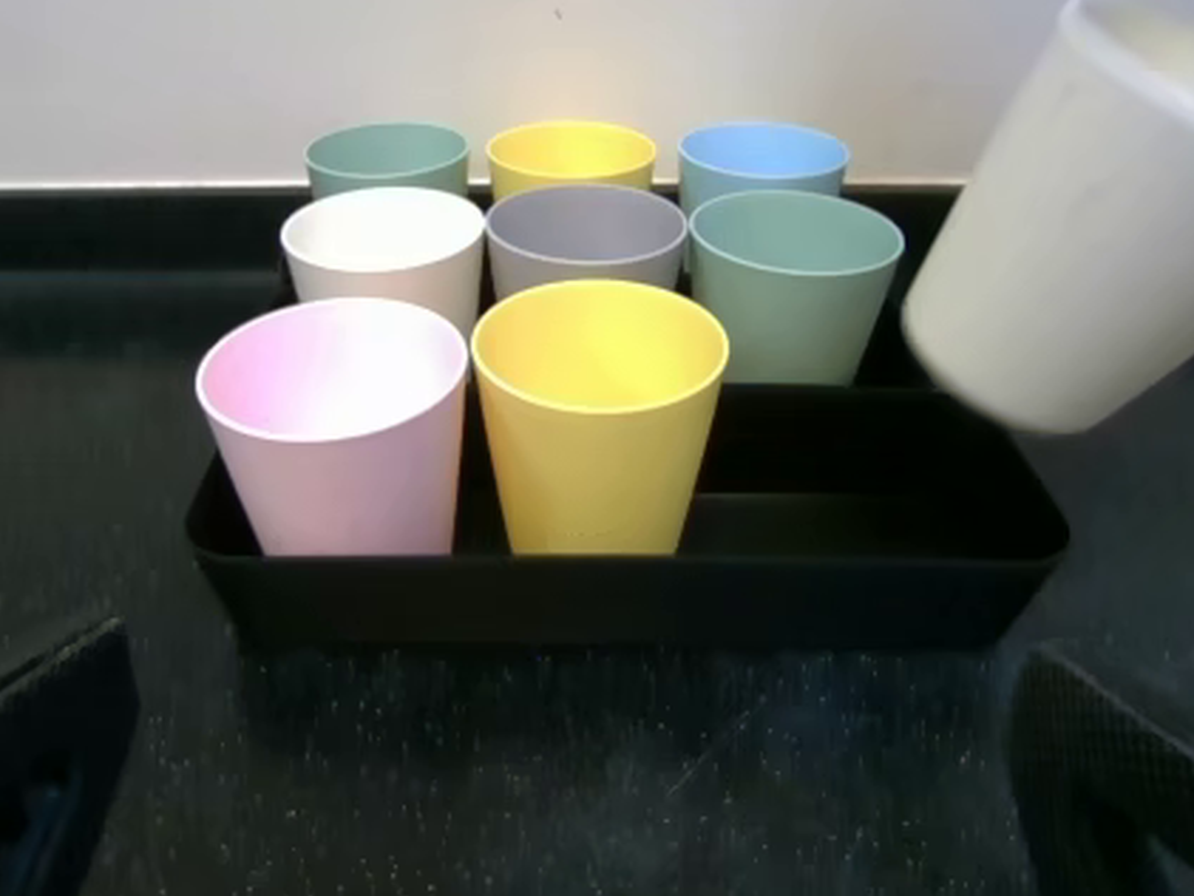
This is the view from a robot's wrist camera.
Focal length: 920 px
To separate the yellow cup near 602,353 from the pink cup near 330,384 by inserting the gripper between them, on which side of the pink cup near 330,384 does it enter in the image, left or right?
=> Right
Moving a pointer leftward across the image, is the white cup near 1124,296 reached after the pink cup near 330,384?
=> No
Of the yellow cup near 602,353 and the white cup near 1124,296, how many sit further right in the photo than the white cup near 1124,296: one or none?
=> None
